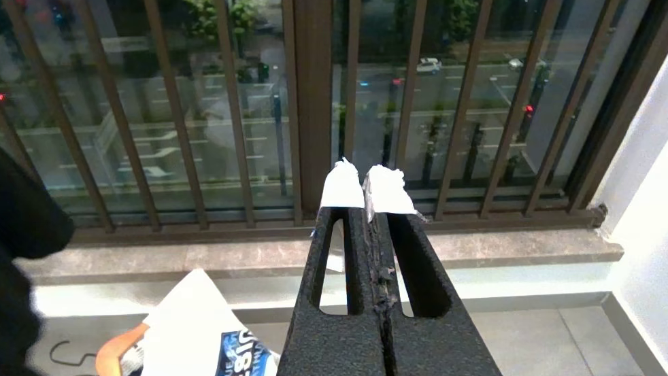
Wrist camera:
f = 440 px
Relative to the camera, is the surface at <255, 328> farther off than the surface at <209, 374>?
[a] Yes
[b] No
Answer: [a]
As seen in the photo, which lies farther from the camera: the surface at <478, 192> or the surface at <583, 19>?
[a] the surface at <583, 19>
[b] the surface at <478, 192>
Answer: [b]
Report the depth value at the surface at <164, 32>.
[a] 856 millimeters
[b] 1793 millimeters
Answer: [a]
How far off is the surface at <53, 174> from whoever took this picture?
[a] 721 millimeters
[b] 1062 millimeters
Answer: [b]
